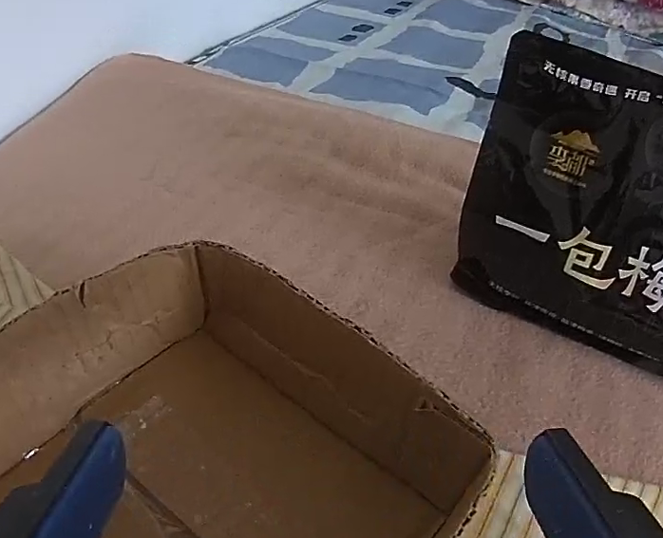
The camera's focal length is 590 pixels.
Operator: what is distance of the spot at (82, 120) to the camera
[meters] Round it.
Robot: 0.46 meters.
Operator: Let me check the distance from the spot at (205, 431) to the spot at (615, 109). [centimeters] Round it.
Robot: Somewhere around 25 centimeters.
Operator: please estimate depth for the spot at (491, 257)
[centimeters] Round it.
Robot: About 31 centimeters from the camera.
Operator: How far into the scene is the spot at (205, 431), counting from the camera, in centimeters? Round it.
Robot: About 25 centimeters from the camera.
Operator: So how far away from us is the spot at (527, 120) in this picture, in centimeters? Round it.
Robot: I'd estimate 28 centimeters.
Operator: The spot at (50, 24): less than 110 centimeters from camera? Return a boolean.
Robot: True
